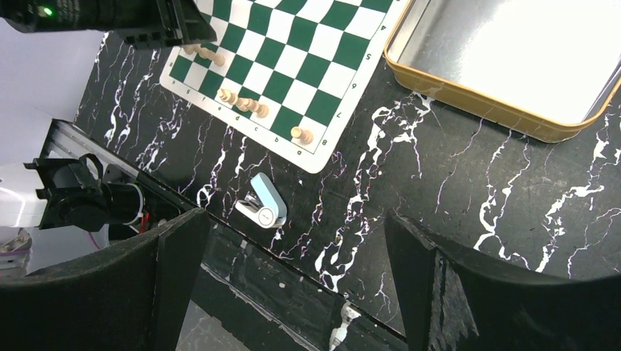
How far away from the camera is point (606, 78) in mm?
272

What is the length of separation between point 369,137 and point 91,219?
0.377m

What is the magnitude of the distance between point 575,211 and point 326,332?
0.899 ft

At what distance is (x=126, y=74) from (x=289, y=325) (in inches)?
19.86

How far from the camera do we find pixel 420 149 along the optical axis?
33.6cm

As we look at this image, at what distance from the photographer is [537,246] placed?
285mm

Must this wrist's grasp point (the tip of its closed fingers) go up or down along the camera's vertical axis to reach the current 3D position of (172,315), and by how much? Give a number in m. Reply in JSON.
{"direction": "down", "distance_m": 0.031}

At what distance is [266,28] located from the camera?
43.4cm

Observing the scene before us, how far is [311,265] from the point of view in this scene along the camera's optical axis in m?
0.377

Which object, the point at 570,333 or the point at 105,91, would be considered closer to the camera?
the point at 570,333

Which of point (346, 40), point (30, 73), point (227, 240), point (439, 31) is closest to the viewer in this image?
point (439, 31)

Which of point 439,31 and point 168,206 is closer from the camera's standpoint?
point 439,31

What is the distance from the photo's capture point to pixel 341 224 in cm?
36.5

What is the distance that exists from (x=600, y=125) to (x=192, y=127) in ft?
1.571

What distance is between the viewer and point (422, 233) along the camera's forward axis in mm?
107

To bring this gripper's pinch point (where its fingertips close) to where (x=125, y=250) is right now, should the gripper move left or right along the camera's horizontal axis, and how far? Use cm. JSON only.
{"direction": "left", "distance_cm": 4.5}

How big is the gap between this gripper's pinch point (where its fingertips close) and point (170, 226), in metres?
0.056

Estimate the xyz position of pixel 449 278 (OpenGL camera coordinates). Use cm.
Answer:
(3.6, -2.6, -8.3)

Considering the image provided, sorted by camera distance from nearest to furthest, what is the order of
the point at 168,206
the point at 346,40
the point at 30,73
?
the point at 346,40
the point at 168,206
the point at 30,73

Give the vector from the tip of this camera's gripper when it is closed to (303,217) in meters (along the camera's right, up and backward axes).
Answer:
(-0.001, -0.030, -0.238)

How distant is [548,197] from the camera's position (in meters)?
0.285

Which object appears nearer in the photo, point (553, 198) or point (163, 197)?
point (553, 198)

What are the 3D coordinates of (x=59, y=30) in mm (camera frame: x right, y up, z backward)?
(-210, 124, -262)

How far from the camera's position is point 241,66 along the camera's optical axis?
44.7cm

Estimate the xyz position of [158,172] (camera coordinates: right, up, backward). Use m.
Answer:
(-0.242, 0.010, -0.501)

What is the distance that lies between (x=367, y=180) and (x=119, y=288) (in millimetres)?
300

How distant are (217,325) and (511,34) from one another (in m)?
0.485
